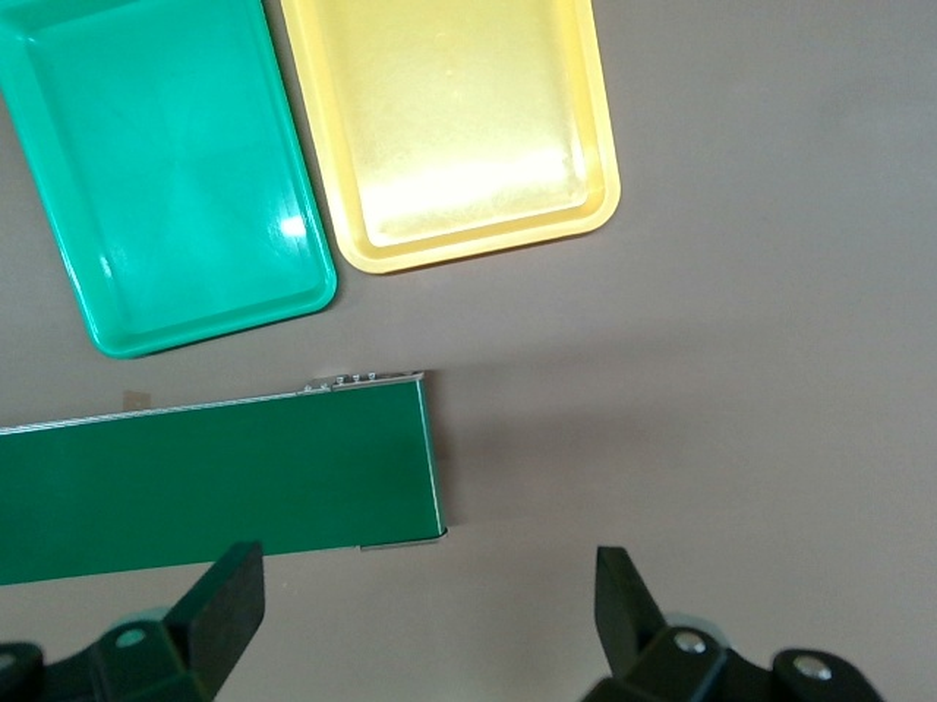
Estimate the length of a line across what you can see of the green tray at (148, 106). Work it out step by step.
True span ≈ 24.7 cm
Opposite edges: (38, 188), (290, 119)
Apparent span = √((290 - 38)² + (188 - 119)²) = 261 px
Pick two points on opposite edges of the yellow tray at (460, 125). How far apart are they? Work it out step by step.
True span ≈ 26.8 cm
Opposite edges: (313, 140), (604, 87)
Apparent span = √((604 - 313)² + (140 - 87)²) = 296 px
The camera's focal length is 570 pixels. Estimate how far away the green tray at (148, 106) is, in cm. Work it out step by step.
Distance from the camera = focal length × true span / apparent span = 570 × 24.7 / 261 = 53.9 cm
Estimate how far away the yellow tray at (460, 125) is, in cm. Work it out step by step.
Distance from the camera = focal length × true span / apparent span = 570 × 26.8 / 296 = 51.6 cm
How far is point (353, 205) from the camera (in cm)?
54.3
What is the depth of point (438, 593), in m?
0.611
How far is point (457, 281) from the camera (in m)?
0.556
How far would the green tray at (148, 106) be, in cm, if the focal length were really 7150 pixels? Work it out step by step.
Distance from the camera = focal length × true span / apparent span = 7150 × 24.7 / 261 = 676.6 cm
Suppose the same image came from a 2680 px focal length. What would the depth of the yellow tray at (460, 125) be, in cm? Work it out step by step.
Distance from the camera = focal length × true span / apparent span = 2680 × 26.8 / 296 = 242.6 cm
